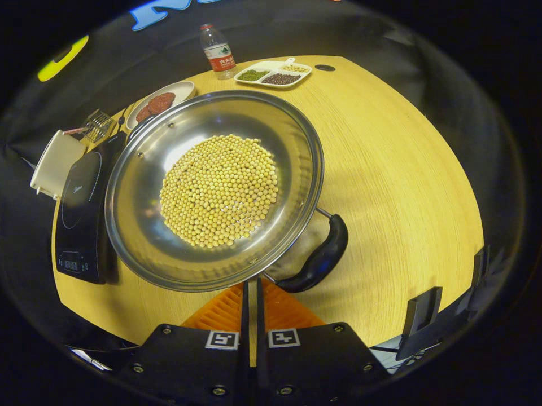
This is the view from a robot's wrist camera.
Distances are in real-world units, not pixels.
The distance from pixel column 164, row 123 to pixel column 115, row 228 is 0.169 meters.
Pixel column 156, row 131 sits 0.195 meters from the camera.
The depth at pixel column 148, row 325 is 0.163 meters.
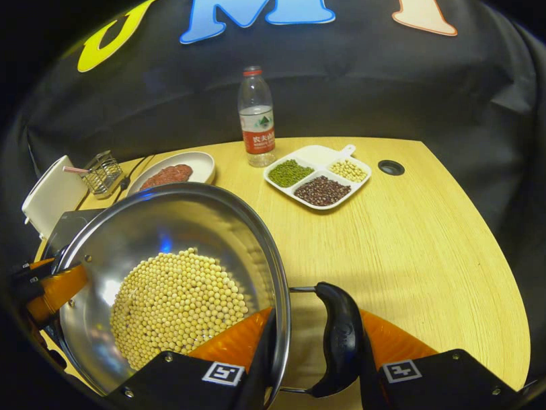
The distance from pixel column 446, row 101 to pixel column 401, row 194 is 0.348 meters.
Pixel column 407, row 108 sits 0.401 meters from the camera.
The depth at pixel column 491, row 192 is 0.388 meters.
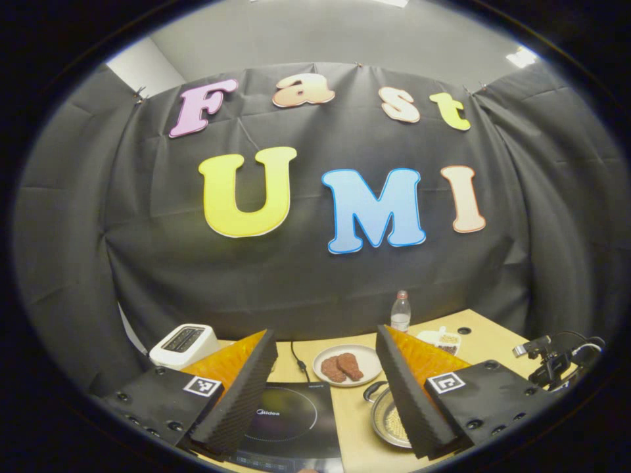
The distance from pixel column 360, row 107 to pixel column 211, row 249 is 0.882 meters.
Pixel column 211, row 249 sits 0.645 meters from the camera.
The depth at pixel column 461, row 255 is 0.707 meters.
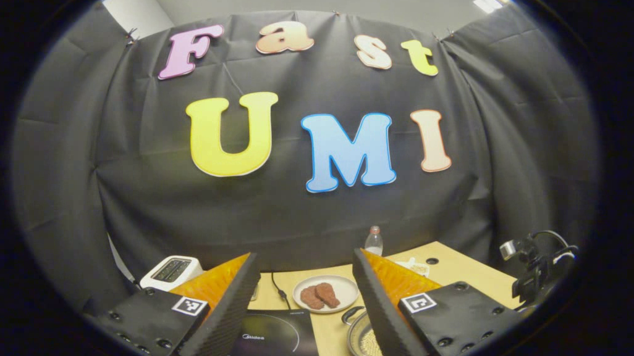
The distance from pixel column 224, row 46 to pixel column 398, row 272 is 1.056 meters.
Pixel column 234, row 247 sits 0.678 meters from the camera.
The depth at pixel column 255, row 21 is 0.695 meters.
